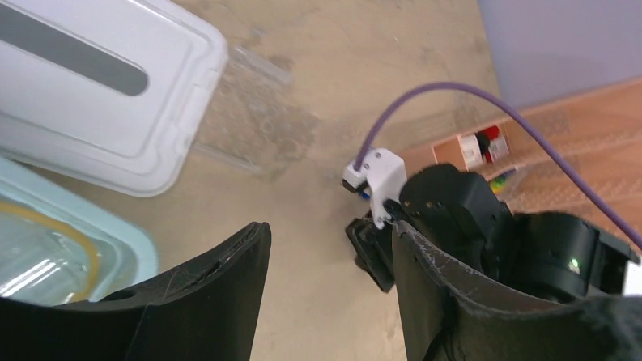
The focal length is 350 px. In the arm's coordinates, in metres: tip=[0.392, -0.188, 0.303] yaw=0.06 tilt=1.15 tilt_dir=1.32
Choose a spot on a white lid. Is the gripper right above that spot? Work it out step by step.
White lid: pixel (112, 59)
Where the gripper would land: (196, 240)
Gap right in the picture ≈ -0.100 m
Gap up in the picture ≈ 0.175 m
Picture right, in the arm's axes = (cos(yaw), sin(yaw)) = (cos(0.06), sin(0.06)) = (0.998, 0.060)
Picture up, in the arm's axes = (-sin(yaw), cos(yaw)) = (-0.060, 0.998)
Move = gap right * picture right + gap up * picture up = -0.100 * (0.998, 0.060) + 0.175 * (-0.060, 0.998) = (-0.110, 0.169) m
New position = tip + move = (0.392, -0.188) + (-0.110, 0.169) = (0.282, -0.019) m
Length of the move = sqrt((-0.110)^2 + 0.169^2) = 0.202 m
Lined up (within 0.02 m)? 0.202 >= 0.02, so no
